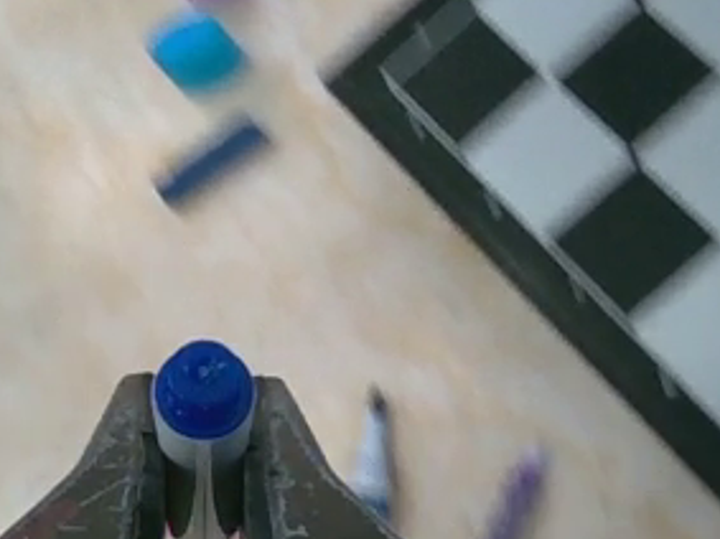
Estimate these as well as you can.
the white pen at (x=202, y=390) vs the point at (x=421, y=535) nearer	the white pen at (x=202, y=390)
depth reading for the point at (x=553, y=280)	33 centimetres
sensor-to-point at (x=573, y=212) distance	33 centimetres
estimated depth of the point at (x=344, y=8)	38 centimetres
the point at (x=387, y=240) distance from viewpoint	36 centimetres
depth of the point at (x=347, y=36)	38 centimetres
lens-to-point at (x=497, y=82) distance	35 centimetres
